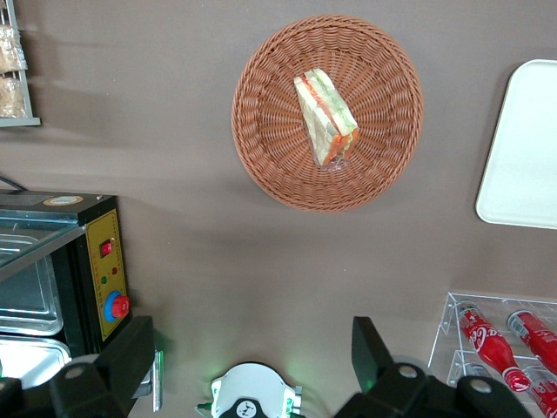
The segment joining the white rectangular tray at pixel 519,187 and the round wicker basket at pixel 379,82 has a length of thirty centimetres.
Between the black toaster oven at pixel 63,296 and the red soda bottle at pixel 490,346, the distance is seventy-one centimetres.
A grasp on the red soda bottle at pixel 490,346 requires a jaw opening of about five centimetres.
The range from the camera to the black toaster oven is fifty-seven centimetres.
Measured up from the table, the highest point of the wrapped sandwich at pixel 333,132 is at thirteen centimetres.
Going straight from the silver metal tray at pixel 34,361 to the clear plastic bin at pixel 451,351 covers eighty-one centimetres.
